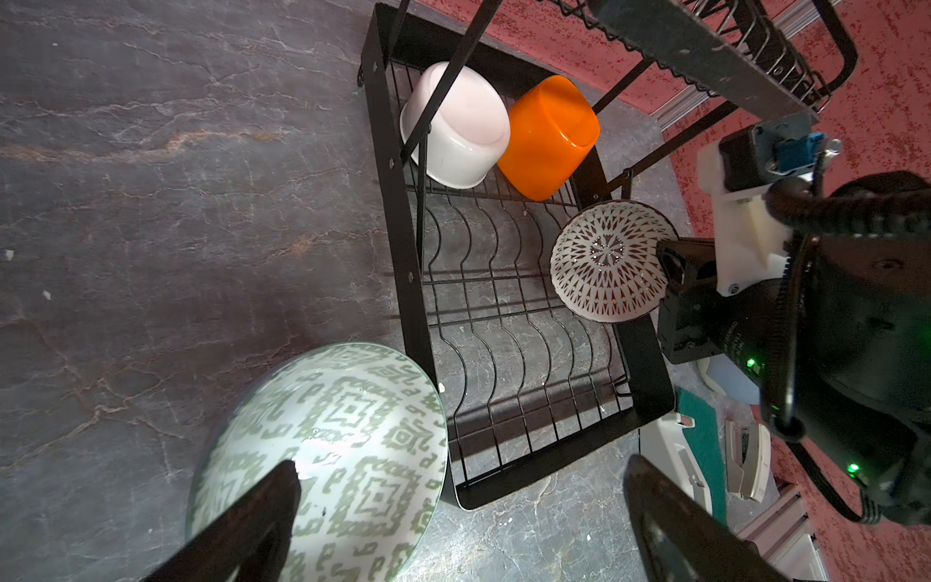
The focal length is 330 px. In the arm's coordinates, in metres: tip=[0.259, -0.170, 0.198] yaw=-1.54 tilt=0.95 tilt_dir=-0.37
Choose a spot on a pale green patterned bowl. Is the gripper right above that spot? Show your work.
Pale green patterned bowl: pixel (323, 443)
Going straight down, the gripper lands at: (363, 454)
Gap right in the image ≈ -0.022 m
Gap up in the image ≈ 0.007 m
Image right, in the arm's axes = (cos(yaw), sin(yaw)) = (cos(-1.54), sin(-1.54)) = (0.031, -1.000)
Image up, in the arm's axes = (-sin(yaw), cos(yaw)) = (1.000, 0.031)
Move = gap right × image right + gap up × image up = -0.022 × (0.031, -1.000) + 0.007 × (1.000, 0.031) = (0.006, 0.022) m
Goal = tip + move = (0.259, -0.170) + (0.006, 0.022) = (0.265, -0.148) m
Distance to move = √(0.006² + 0.022²) = 0.023 m
Lined up (within 0.02 m)? 0.023 ≥ 0.02, so no
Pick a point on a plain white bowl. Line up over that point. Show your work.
Plain white bowl: pixel (456, 129)
Going straight down, the gripper lands at: (363, 454)
Gap right in the image ≈ 0.056 m
Gap up in the image ≈ 0.247 m
Image right, in the arm's axes = (cos(yaw), sin(yaw)) = (cos(-1.54), sin(-1.54)) = (0.031, -1.000)
Image up, in the arm's axes = (-sin(yaw), cos(yaw)) = (1.000, 0.031)
Move = gap right × image right + gap up × image up = 0.056 × (0.031, -1.000) + 0.247 × (1.000, 0.031) = (0.249, -0.048) m
Goal = tip + move = (0.259, -0.170) + (0.249, -0.048) = (0.508, -0.218) m
Distance to move = √(0.249² + (-0.048)²) = 0.254 m
Lined up already (within 0.02 m)? 0.254 ≥ 0.02, so no
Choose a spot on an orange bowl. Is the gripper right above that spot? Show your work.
Orange bowl: pixel (549, 136)
Going straight down, the gripper lands at: (363, 454)
Gap right in the image ≈ 0.152 m
Gap up in the image ≈ 0.269 m
Image right, in the arm's axes = (cos(yaw), sin(yaw)) = (cos(-1.54), sin(-1.54)) = (0.031, -1.000)
Image up, in the arm's axes = (-sin(yaw), cos(yaw)) = (1.000, 0.031)
Move = gap right × image right + gap up × image up = 0.152 × (0.031, -1.000) + 0.269 × (1.000, 0.031) = (0.274, -0.144) m
Goal = tip + move = (0.259, -0.170) + (0.274, -0.144) = (0.533, -0.314) m
Distance to move = √(0.274² + (-0.144)²) = 0.310 m
Lined up (within 0.02 m)? 0.310 ≥ 0.02, so no
